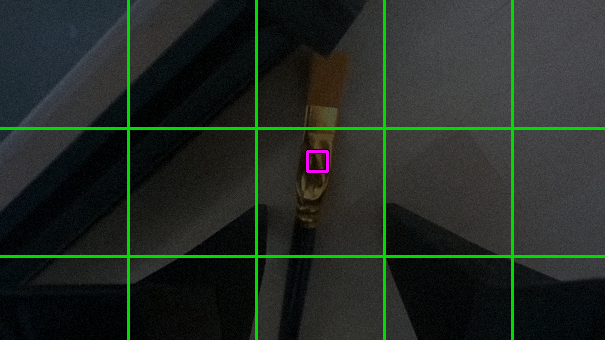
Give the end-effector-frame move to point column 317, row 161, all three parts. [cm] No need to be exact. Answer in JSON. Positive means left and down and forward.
{"left_cm": 1, "down_cm": -2, "forward_cm": 0}
